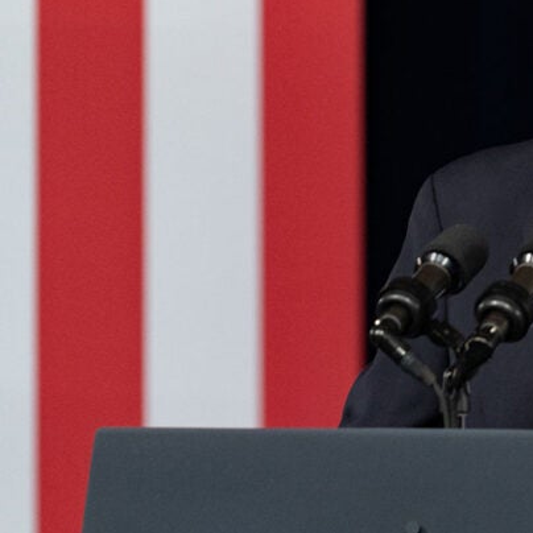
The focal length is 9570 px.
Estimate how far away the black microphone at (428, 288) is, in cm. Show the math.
Edges: (468, 226), (372, 334)
Physical size across the line of sight ~ 11.3 cm
Apparent size = sqrt((468 - 372)**2 + (334 - 226)**2) = 144 px
Distance from the camera = focal length * physical size / apparent size = 9570 * 11.3 / 144 = 751.0 cm
